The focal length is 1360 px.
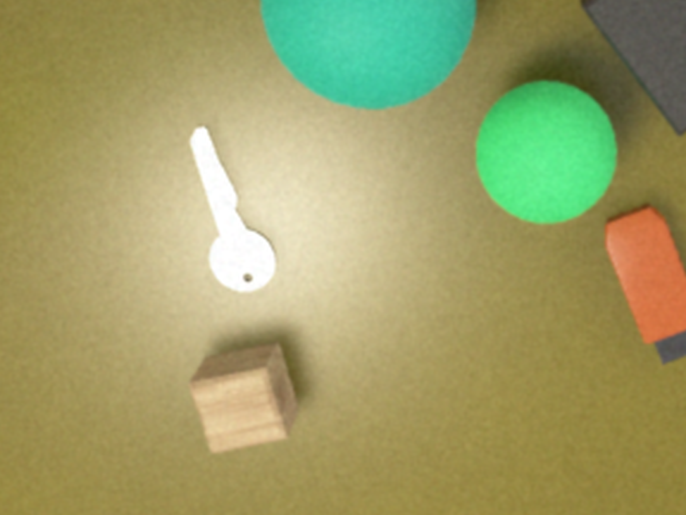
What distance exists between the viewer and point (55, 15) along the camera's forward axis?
0.411 m

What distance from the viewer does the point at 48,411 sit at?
0.452m

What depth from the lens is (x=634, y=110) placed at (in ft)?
1.292

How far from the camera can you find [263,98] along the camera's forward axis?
1.344 feet

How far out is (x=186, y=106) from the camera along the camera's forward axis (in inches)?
16.29

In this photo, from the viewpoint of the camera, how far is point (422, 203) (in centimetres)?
41.2

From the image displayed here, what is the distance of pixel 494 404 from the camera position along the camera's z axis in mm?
429

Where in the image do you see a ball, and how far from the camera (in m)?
[546,151], 0.362 m

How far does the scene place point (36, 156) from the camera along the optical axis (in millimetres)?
425

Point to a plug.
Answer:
(653, 282)

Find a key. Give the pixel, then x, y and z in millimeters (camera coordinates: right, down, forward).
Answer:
(234, 237), at (-32, -6, 421)
